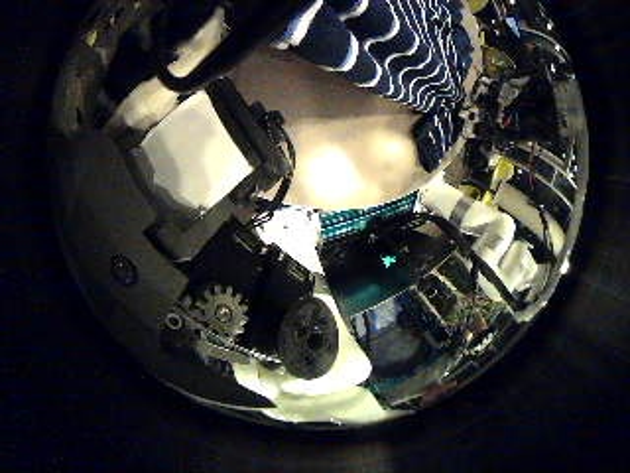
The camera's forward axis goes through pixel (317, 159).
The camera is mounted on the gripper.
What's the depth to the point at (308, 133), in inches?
7.5 inches
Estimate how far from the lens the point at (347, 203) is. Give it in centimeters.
25.2 centimeters
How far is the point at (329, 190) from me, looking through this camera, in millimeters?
231 millimeters
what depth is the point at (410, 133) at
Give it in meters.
0.239 meters
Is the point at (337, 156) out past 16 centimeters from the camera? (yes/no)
yes
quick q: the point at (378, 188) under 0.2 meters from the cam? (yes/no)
no
